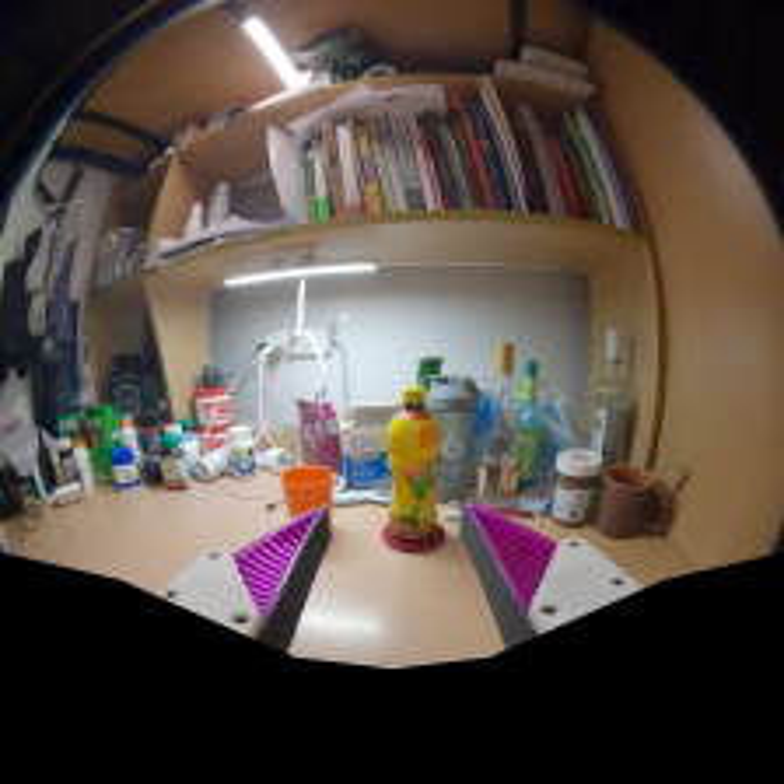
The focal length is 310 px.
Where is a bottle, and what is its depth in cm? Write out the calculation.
Pixel: (411, 435)
Opposite edges: (390, 463), (435, 463)
Span in pixels = 435 − 390 = 45 px
Physical span ≈ 5.6 cm
Depth = focal length × physical span / span in pixels = 310 × 5.6 / 45 = 38.6 cm
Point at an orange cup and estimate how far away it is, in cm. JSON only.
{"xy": [306, 488], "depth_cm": 37.7}
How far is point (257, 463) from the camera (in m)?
0.649
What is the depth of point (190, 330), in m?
0.659
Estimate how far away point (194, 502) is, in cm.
45.2
